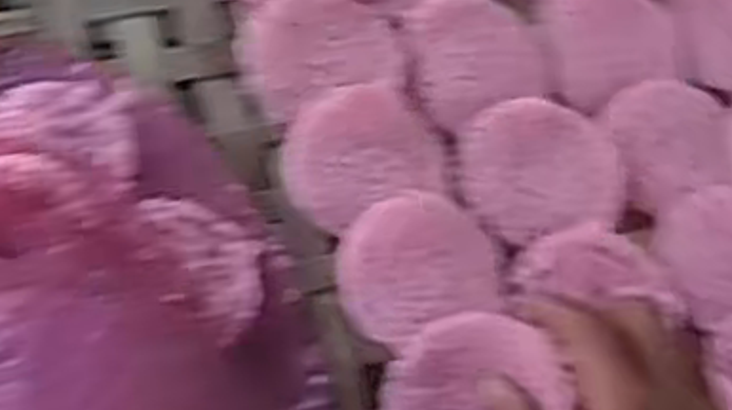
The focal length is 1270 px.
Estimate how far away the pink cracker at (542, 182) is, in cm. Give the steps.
Endpoints: (460, 175), (625, 176)
Real size ≈ 8.2 cm
Size in pixels = sqrt((625 - 460)^2 + (176 - 175)^2) = 165 px
Depth = focal length * real size / size in pixels = 1270 * 8.2 / 165 = 63.1 cm
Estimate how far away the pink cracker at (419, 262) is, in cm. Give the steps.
Endpoints: (342, 305), (492, 240)
Real size ≈ 7.6 cm
Size in pixels = sqrt((492 - 342)^2 + (305 - 240)^2) = 163 px
Depth = focal length * real size / size in pixels = 1270 * 7.6 / 163 = 59.2 cm
